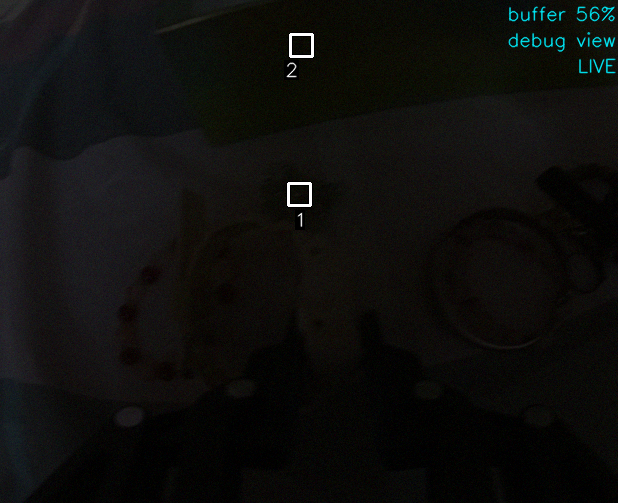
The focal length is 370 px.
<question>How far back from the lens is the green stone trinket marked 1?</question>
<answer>~5.5 inches</answer>
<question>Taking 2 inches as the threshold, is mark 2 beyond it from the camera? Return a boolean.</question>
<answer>true</answer>
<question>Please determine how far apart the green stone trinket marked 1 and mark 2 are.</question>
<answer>~2.3 inches</answer>
